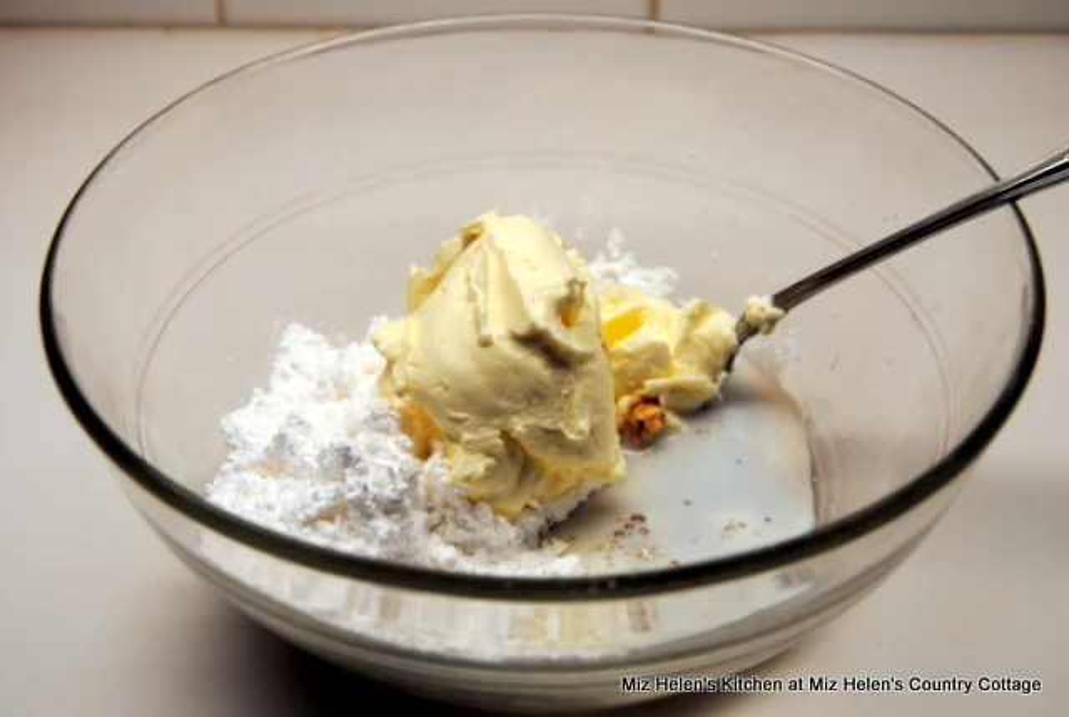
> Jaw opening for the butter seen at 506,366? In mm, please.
55
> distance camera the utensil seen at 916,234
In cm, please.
45.1
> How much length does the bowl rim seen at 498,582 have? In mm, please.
198
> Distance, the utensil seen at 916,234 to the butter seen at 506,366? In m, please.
0.117
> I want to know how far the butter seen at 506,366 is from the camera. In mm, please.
418
